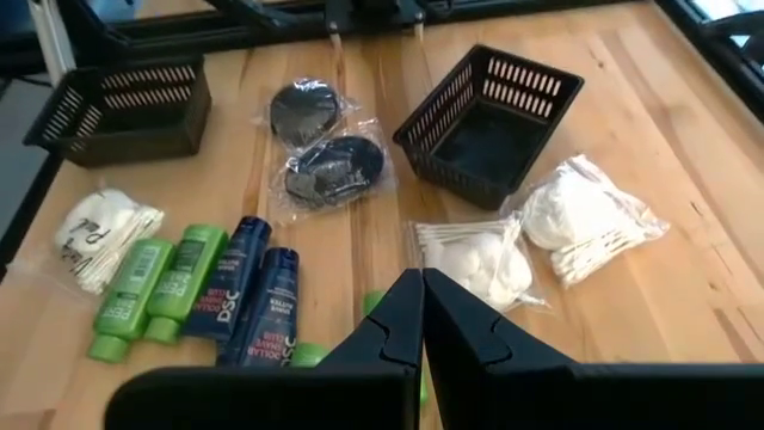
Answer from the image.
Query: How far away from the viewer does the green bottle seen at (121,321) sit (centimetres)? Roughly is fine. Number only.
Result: 29
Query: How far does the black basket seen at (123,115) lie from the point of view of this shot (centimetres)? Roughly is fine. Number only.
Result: 45
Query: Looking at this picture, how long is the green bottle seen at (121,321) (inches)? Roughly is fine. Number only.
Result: 4
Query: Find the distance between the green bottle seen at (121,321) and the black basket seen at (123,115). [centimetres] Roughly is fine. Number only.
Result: 27
